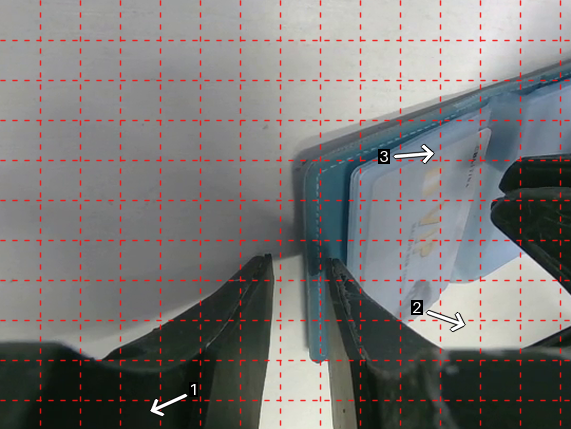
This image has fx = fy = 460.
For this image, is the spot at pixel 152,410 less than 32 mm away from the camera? No.
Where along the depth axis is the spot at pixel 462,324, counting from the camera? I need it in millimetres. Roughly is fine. 272
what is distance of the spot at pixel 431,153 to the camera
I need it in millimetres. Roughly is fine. 145
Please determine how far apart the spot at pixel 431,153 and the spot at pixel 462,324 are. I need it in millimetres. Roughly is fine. 165
